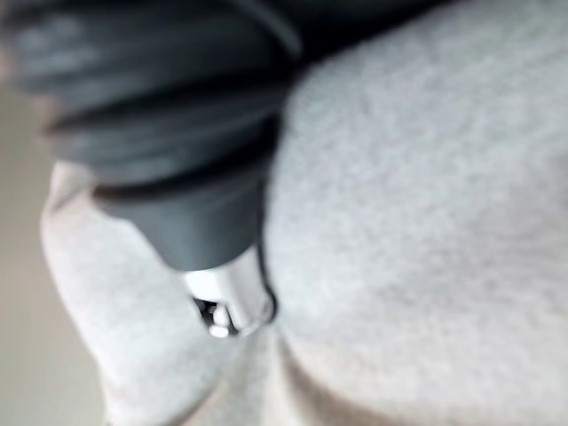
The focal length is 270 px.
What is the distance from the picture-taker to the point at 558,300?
44mm

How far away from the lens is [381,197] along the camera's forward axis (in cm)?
6.1

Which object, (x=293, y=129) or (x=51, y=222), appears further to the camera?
(x=51, y=222)

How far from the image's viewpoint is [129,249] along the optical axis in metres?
0.084

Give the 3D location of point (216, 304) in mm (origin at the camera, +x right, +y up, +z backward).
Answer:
(-15, -21, -67)

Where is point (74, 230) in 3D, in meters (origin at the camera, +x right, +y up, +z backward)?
(-0.067, -0.002, -0.088)

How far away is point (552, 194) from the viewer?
0.069m

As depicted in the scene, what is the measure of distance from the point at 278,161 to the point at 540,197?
0.074 metres

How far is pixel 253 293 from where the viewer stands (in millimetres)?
70

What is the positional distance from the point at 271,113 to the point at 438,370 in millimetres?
64

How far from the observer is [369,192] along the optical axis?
61 mm

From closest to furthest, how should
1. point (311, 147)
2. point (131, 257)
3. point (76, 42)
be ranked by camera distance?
point (76, 42)
point (311, 147)
point (131, 257)

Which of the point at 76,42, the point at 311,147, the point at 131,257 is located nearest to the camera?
the point at 76,42

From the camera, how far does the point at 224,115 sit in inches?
2.02

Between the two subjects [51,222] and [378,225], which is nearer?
[378,225]

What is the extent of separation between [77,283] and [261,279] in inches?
2.50

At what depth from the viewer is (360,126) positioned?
0.188 feet

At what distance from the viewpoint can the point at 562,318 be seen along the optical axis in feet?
0.142

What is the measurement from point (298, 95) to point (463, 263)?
0.049 meters

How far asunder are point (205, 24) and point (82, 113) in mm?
28

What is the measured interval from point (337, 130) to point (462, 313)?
4.4 centimetres

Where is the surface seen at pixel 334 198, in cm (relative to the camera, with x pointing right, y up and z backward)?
(1.4, 0.6, -6.4)
